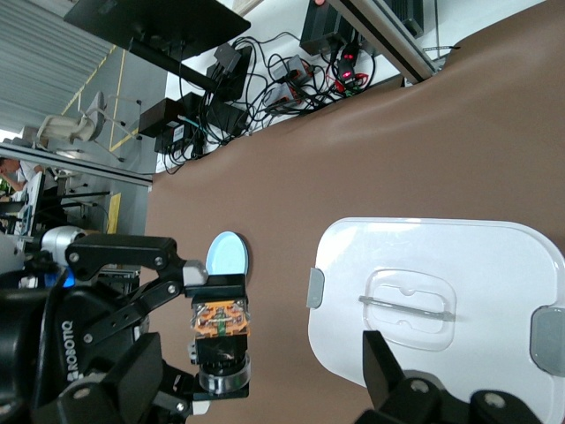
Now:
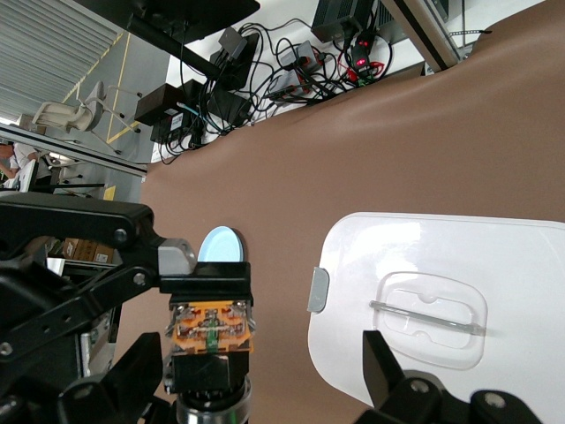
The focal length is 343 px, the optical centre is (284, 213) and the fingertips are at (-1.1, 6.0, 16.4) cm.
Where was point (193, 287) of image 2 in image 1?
[207, 292]
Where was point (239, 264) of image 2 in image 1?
[237, 275]
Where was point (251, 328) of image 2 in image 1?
[247, 318]
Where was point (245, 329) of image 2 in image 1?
[243, 319]
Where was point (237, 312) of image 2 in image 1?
[237, 308]
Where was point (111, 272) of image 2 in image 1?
[151, 285]
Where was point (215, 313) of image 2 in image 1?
[223, 309]
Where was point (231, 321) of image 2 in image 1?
[233, 314]
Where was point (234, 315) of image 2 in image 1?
[235, 310]
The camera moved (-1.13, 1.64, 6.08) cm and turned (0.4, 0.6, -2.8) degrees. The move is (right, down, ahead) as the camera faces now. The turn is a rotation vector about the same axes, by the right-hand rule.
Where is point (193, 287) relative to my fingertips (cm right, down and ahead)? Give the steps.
Match in image 1: (207, 292)
Lens distortion: small
With the camera's turn undone = (207, 292) rotated by (-0.4, -0.6, 2.8) degrees = (199, 291)
Shift in x = 199 - 193 = 6 px, too small to triangulate
Depth ≈ 14.6 cm
Right of the camera = (x - centre x) · depth / focal length = (193 - 284) · 14.6 / 343 = -3.9 cm
Down from the camera = (y - centre y) · depth / focal length = (287 - 213) · 14.6 / 343 = 3.1 cm
Offset = (right, down, depth) - fingertips = (-3.9, 3.1, 14.6) - (-1.1, 6.0, 16.4) = (-2.8, -2.9, -1.8) cm
Would closing now pinch that exact spot? no
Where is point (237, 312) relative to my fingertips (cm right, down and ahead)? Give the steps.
Match in image 1: (237, 308)
Lens distortion: small
With the camera's turn undone = (237, 308) rotated by (-0.4, -0.6, 2.8) degrees = (229, 308)
Shift in x = 229 - 237 = -8 px, too small to triangulate
Depth ≈ 14.6 cm
Right of the camera = (x - centre x) · depth / focal length = (237 - 284) · 14.6 / 343 = -2.0 cm
Down from the camera = (y - centre y) · depth / focal length = (312 - 213) · 14.6 / 343 = 4.2 cm
Offset = (right, down, depth) - fingertips = (-2.0, 4.2, 14.6) - (-1.1, 6.0, 16.4) = (-0.9, -1.8, -1.8) cm
Would closing now pinch that exact spot? no
